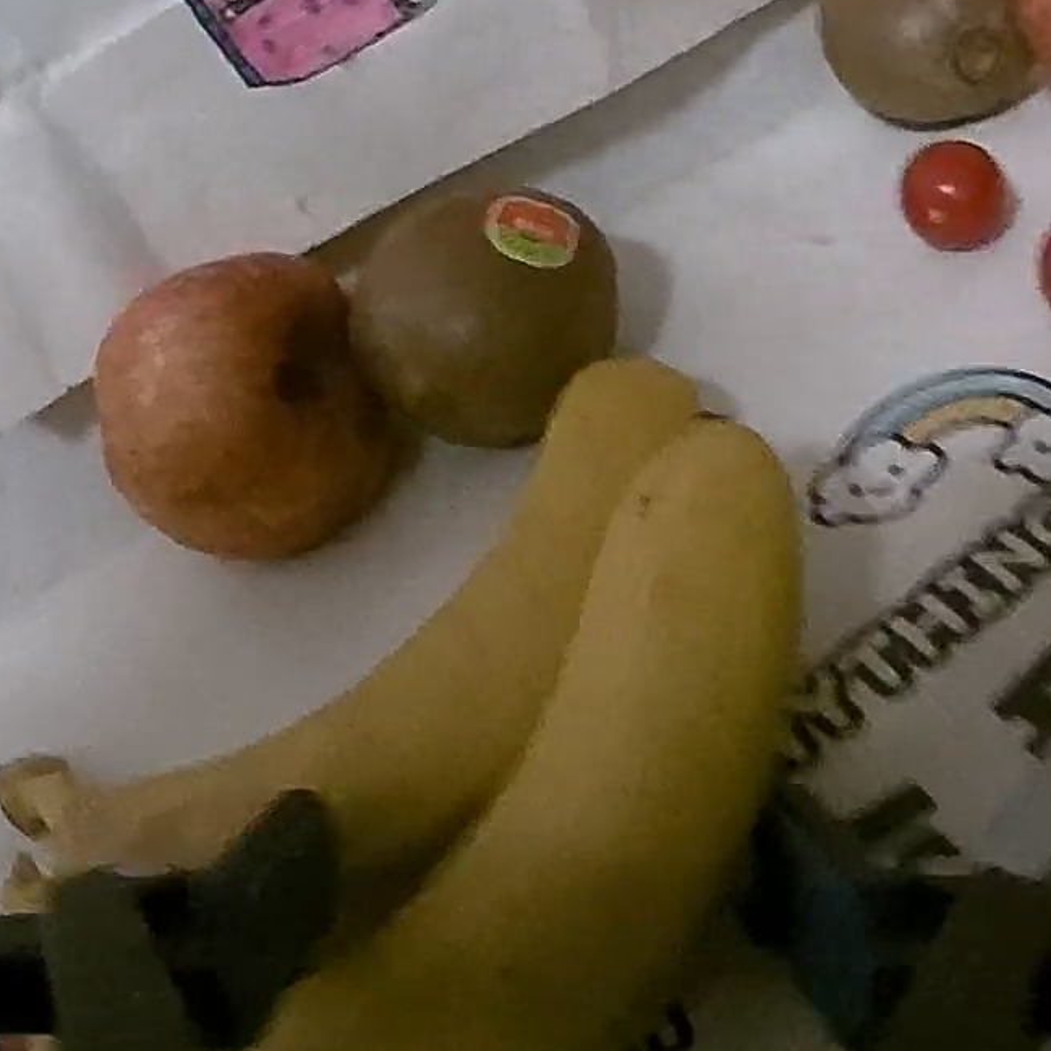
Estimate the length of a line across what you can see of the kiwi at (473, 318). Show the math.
Actual span ≈ 5.8 cm
Edge pixels: (364, 373), (612, 249)
Span in pixels = √((612 - 364)² + (373 - 249)²) = 277 px
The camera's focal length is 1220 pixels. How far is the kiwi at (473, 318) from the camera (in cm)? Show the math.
Distance from the camera = focal length · actual span / span in pixels = 1220 · 5.8 / 277 = 25.5 cm
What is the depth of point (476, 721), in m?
0.154
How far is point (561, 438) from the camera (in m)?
0.204
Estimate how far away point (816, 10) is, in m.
0.323
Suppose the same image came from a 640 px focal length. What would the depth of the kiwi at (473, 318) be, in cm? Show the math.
Distance from the camera = focal length · actual span / span in pixels = 640 · 5.8 / 277 = 13.4 cm
